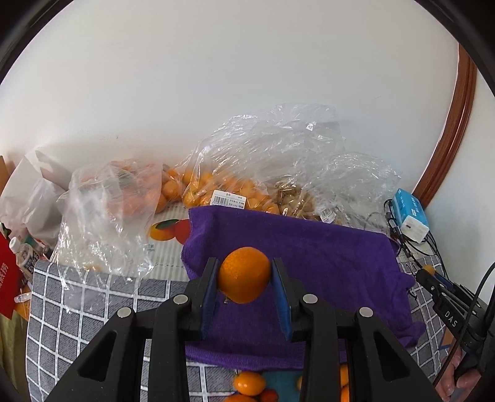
Input: Of left or right, which half of the picture contains the part of the purple towel @ (349, 267)?
Output: right
Input: If the camera turned toward the purple towel @ (349, 267) and badly overshot, from which edge of the view would the purple towel @ (349, 267) leave, left or right?
Output: left
